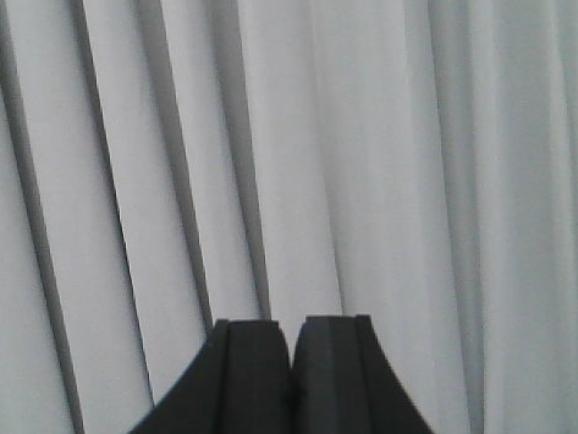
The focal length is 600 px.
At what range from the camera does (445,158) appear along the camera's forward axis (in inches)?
27.31

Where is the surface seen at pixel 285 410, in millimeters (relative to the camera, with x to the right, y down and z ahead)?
(-1, 27, 86)

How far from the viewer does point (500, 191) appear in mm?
664

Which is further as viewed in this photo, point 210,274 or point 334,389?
point 210,274

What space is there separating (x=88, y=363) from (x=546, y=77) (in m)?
0.62

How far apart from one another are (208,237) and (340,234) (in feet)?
0.51

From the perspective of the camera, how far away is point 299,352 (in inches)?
3.86

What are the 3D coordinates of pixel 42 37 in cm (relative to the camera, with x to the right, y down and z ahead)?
(-26.3, -19.2, 64.5)

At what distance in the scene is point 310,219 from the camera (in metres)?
0.68

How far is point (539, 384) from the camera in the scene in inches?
27.90

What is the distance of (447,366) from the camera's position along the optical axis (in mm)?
707

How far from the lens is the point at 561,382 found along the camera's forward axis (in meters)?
0.71

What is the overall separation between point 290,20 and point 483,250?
33.2cm

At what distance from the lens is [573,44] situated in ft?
2.16

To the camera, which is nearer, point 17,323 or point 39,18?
point 39,18

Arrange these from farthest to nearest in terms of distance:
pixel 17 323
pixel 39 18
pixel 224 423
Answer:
pixel 17 323 > pixel 39 18 > pixel 224 423

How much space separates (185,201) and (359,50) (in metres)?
0.26

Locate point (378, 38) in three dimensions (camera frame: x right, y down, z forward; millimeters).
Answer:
(96, -193, 649)

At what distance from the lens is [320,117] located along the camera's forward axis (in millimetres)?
677

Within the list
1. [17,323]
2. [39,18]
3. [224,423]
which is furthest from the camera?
[17,323]

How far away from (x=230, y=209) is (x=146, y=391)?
240 millimetres

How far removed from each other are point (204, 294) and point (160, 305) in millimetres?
51

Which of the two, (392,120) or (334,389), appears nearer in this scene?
(334,389)
